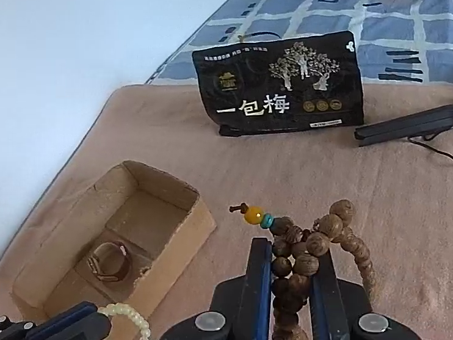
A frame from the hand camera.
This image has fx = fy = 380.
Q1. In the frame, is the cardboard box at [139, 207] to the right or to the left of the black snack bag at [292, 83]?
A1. left

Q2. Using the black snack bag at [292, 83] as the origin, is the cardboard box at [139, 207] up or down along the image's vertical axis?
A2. down

